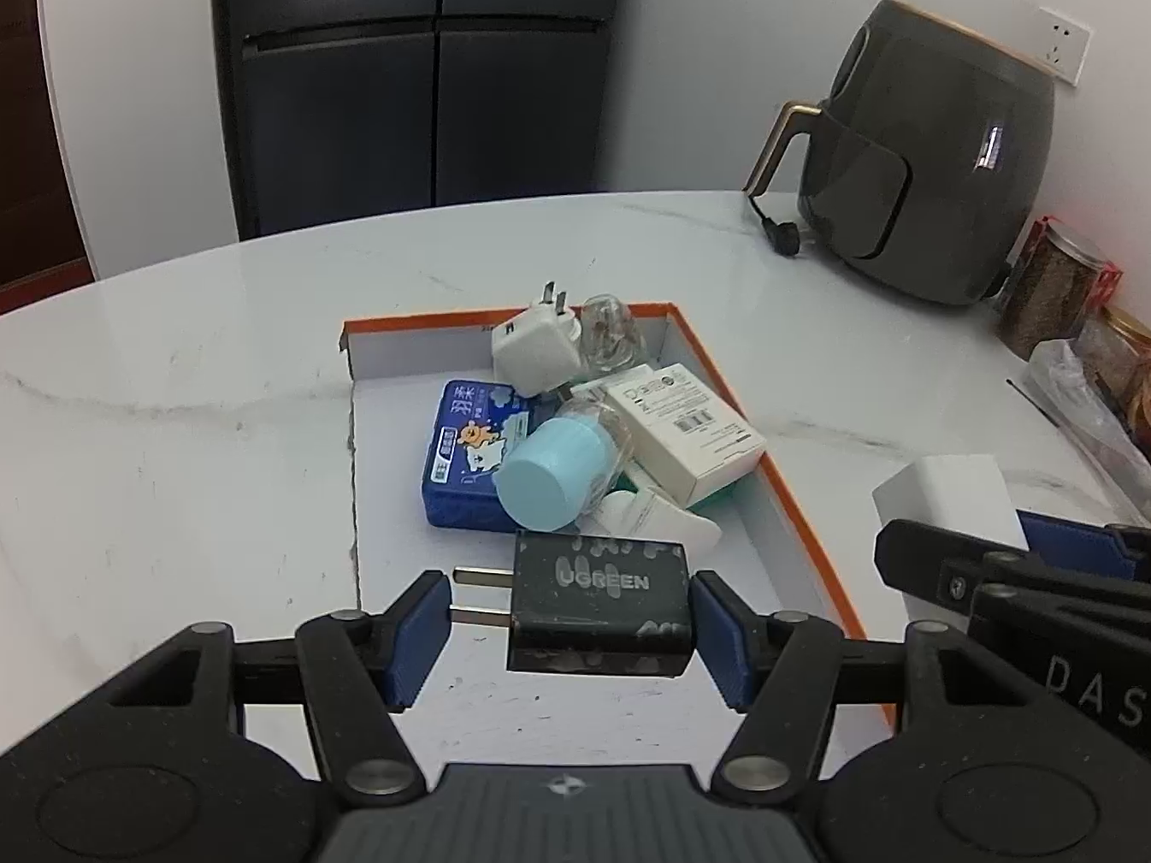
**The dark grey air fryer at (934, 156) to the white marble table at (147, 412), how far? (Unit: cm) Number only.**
69.4

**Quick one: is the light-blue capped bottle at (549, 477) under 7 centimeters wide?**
yep

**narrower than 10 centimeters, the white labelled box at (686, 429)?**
yep

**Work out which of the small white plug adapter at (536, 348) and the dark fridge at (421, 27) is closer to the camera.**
small white plug adapter

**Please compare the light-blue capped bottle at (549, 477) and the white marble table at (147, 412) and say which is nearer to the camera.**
light-blue capped bottle

